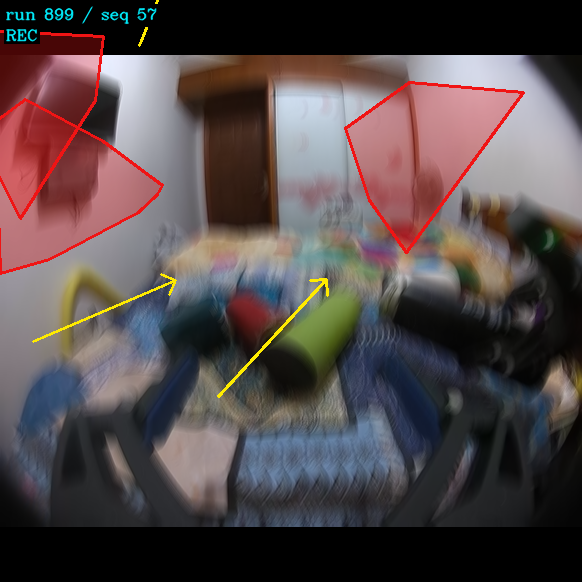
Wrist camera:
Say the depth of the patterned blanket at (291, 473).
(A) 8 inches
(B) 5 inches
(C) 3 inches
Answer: B
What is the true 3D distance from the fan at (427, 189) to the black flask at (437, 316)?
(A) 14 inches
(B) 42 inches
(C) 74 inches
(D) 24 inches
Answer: C
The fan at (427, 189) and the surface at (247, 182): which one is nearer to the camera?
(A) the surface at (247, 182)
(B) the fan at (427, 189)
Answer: B
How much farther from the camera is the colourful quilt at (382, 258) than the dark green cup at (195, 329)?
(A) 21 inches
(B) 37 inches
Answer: A
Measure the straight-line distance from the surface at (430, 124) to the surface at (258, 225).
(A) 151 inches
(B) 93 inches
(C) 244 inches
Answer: B
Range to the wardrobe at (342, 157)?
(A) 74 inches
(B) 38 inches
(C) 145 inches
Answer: A
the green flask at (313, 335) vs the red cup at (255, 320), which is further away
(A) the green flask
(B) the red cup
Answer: B
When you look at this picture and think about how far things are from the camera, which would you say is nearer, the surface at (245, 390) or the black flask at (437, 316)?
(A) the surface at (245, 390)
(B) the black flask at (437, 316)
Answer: B
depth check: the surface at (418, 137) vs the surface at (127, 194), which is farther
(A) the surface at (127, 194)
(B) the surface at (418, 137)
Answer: B
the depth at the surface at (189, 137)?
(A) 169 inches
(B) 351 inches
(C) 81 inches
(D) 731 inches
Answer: C
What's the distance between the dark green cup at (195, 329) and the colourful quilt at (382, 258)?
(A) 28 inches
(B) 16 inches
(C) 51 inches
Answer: A
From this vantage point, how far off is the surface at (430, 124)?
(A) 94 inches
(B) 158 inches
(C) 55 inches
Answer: C
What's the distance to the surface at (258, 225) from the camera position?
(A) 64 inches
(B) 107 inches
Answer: B
